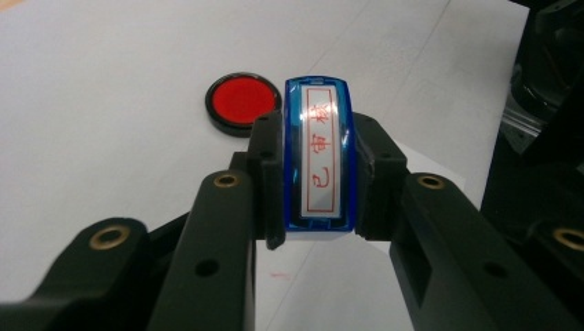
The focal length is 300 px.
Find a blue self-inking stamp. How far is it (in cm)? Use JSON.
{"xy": [318, 133], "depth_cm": 10.1}
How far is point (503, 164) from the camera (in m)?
0.306
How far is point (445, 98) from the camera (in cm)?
32.1
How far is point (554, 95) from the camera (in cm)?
69.3
